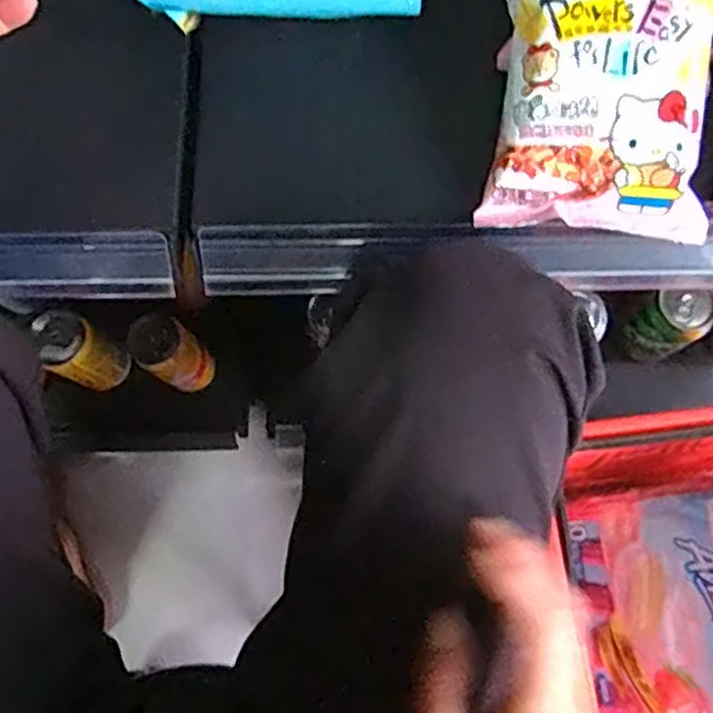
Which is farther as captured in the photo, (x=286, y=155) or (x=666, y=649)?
(x=666, y=649)

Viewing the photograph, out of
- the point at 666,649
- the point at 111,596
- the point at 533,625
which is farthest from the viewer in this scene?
the point at 111,596

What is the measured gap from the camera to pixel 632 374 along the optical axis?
0.755m

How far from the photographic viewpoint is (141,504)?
814mm

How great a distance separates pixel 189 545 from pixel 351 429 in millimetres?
479

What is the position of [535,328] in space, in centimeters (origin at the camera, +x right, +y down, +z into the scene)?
(9.1, -1.4, 36.1)

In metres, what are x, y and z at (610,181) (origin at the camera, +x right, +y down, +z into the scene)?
(0.151, -0.104, 0.420)

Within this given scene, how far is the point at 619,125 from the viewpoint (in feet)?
1.354

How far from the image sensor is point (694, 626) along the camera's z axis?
1.867 feet

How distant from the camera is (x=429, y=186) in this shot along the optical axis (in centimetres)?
52.0

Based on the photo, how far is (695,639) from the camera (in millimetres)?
568

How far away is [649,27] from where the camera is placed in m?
0.399

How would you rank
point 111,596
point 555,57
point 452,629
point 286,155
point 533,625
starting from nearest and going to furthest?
point 533,625 → point 452,629 → point 555,57 → point 286,155 → point 111,596

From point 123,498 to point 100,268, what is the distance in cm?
42.0

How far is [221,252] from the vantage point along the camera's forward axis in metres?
0.462

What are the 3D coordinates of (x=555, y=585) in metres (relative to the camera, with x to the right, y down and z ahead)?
(0.090, 0.104, 0.329)

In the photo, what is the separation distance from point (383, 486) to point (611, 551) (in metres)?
0.337

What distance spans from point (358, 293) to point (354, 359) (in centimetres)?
3.9

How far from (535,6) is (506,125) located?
68 millimetres

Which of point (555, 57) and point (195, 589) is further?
point (195, 589)

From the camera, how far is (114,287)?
1.556 ft

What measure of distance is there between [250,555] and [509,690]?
1.718 ft

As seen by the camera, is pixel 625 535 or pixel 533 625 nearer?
pixel 533 625
